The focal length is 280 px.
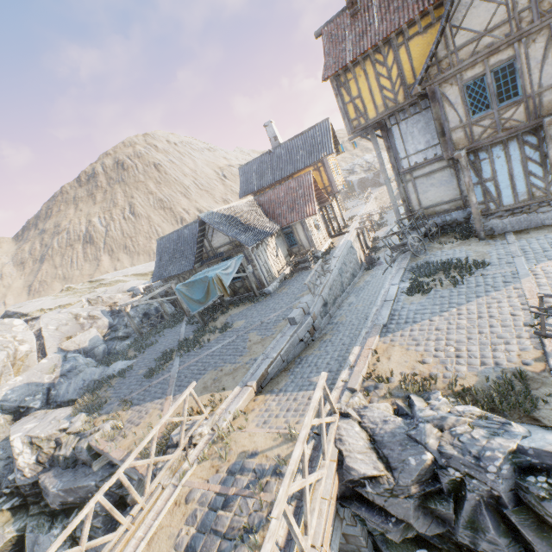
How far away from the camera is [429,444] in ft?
16.6

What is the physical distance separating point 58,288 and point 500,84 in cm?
8463

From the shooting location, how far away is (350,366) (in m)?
8.19

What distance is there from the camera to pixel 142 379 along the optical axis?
45.5ft

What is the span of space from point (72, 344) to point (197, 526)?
1996 centimetres

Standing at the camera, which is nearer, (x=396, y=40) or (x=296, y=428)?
(x=296, y=428)

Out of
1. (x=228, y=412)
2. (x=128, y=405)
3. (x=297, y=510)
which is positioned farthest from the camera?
(x=128, y=405)

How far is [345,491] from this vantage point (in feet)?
18.3

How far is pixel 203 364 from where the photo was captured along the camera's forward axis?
1259 centimetres

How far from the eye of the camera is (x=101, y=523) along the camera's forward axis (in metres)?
10.2

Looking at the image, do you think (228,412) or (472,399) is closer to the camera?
(472,399)

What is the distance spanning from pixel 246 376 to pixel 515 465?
742cm

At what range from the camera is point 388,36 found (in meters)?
12.5

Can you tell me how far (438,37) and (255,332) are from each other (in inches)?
551

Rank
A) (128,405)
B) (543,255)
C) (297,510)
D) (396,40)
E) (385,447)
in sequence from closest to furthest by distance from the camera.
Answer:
(297,510) → (385,447) → (543,255) → (128,405) → (396,40)

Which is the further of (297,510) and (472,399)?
(472,399)

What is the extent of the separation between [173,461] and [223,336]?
765 cm

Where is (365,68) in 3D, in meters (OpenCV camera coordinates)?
(4.43, -10.30, 13.70)

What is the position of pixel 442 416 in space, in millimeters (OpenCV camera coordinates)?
(3168, 2660, 5238)

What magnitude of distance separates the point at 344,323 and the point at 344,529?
782cm

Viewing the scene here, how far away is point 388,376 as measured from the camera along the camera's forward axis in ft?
23.8

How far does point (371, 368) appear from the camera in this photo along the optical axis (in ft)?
25.6

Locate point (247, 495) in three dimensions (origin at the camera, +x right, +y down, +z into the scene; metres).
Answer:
(-0.58, 4.51, 5.68)
